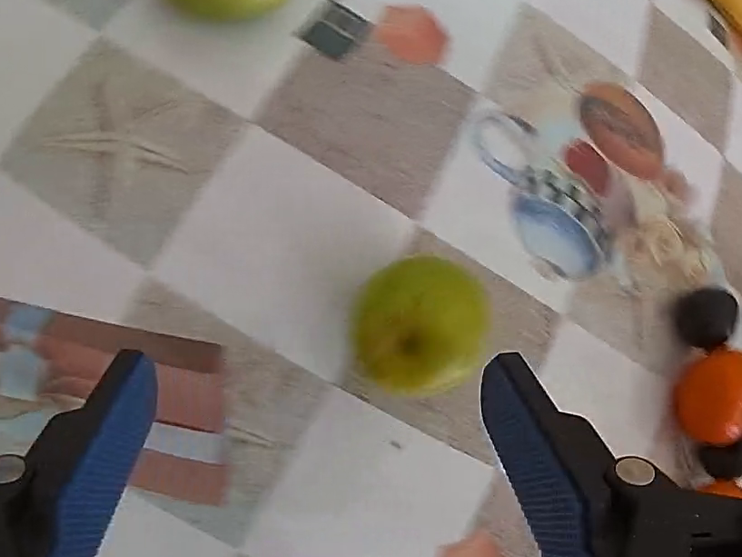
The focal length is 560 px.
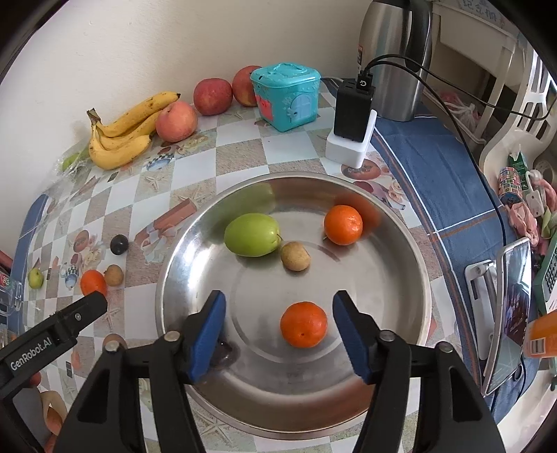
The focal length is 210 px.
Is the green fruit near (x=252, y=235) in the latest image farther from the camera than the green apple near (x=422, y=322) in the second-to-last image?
Yes
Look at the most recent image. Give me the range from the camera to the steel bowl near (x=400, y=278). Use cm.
About 16.6 cm
